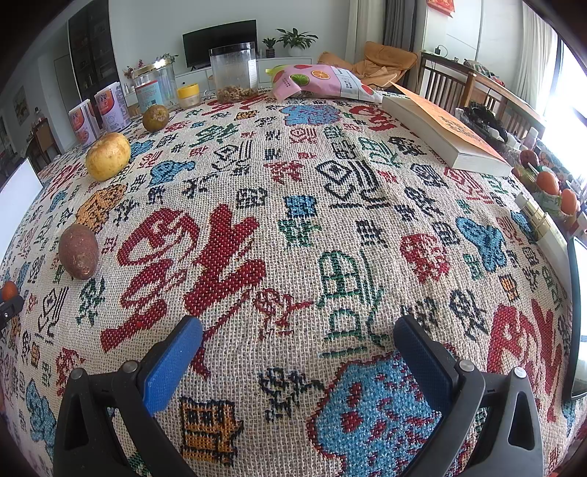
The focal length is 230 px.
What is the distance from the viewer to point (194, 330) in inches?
3.87

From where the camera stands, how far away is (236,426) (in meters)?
0.080

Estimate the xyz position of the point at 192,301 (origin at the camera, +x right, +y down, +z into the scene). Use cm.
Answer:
(-6.1, 2.8, 12.0)

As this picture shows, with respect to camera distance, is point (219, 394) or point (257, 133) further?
point (257, 133)

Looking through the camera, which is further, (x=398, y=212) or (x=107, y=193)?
(x=107, y=193)

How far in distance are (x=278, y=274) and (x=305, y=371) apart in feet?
0.185

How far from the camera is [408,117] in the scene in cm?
26.1

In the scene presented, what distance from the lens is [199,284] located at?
0.413 feet

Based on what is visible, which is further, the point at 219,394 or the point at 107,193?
the point at 107,193

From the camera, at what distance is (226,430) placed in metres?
0.078

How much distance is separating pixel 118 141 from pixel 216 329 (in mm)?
266

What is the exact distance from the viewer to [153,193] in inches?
6.68

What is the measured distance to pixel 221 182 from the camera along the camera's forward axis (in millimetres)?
171

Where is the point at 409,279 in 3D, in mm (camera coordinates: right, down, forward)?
(70, 16, 126)

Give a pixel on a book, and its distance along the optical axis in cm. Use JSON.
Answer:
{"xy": [446, 134], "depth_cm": 20.6}

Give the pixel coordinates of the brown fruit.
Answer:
(78, 250)

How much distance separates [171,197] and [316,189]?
0.404 ft

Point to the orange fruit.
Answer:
(8,290)

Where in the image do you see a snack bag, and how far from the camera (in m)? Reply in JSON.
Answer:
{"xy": [319, 83], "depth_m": 0.299}

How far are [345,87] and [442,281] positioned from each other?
356 mm

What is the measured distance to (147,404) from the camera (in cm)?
4.9
